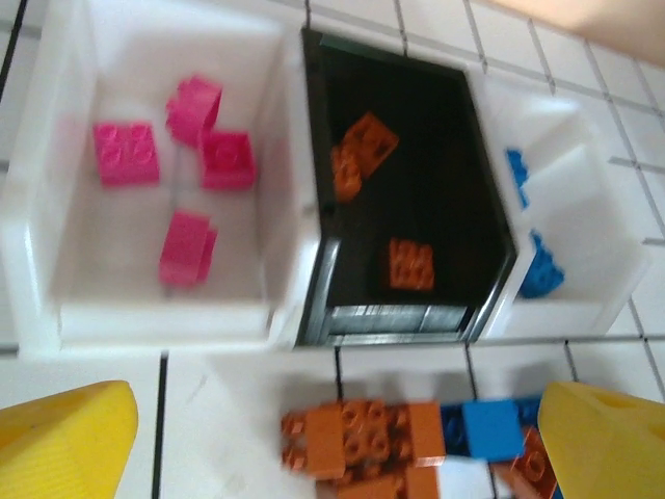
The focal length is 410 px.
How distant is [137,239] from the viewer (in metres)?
0.234

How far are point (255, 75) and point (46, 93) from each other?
120 millimetres

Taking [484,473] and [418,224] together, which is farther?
[418,224]

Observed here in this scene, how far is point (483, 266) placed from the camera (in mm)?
247

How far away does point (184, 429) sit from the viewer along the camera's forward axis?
0.684 feet

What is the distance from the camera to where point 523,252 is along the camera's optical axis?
0.770ft

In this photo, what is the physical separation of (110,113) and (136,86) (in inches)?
0.92

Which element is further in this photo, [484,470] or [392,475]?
[484,470]

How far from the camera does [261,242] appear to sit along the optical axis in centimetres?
25.2

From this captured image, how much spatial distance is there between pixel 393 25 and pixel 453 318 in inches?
12.09

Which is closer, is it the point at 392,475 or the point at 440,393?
the point at 392,475

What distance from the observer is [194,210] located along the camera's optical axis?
0.253m

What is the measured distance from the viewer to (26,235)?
14.9 centimetres

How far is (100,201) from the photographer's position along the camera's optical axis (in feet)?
0.767

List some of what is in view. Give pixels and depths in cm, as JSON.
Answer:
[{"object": "pink-filled white bin", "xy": [156, 320], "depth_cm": 18.5}]

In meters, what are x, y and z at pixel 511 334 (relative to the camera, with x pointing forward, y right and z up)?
(0.270, 0.119, -0.054)

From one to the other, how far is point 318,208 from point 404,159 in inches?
6.27

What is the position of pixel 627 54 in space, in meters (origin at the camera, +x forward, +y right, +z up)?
(0.585, 0.426, 0.283)
